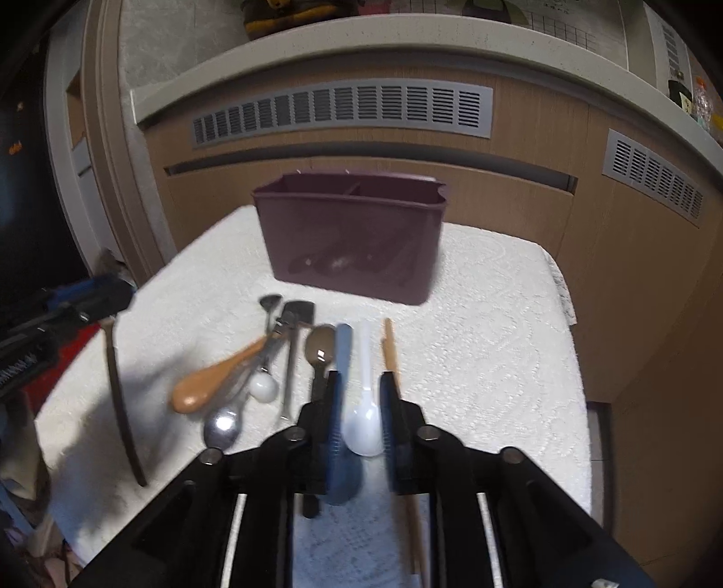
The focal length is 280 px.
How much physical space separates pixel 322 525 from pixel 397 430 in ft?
0.34

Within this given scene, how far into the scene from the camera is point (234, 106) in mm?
380

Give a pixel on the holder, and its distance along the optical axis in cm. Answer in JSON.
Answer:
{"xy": [353, 240], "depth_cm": 24.0}

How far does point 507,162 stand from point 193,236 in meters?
0.73

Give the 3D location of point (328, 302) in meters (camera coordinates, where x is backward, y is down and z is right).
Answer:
(-0.276, -0.004, -0.031)

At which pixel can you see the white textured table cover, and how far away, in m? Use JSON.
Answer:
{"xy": [488, 362], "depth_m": 0.212}

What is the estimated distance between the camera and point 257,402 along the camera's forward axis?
7.56 inches

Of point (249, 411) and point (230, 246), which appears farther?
point (230, 246)

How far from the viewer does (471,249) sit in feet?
1.14

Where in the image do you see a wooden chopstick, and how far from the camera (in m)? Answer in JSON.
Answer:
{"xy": [389, 348], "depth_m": 0.228}

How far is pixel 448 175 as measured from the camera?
0.37 meters

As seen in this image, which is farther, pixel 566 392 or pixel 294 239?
pixel 294 239

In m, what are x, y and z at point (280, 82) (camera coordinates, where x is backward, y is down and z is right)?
(-0.337, -0.373, -0.132)

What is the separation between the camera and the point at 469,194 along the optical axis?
14.87 inches

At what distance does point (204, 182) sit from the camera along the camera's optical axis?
0.51 m

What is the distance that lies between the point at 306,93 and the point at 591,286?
1.954 feet

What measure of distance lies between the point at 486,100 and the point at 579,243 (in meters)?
0.27

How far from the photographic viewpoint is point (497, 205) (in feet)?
1.22

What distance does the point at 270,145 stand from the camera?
1.380 feet

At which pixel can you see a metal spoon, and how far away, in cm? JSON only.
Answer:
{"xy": [222, 428], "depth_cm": 17.3}

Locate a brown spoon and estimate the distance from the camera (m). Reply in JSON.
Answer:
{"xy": [319, 346], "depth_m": 0.230}

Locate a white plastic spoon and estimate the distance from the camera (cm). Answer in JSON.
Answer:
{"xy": [364, 425], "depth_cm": 16.3}

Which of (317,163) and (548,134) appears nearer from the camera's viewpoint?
(548,134)
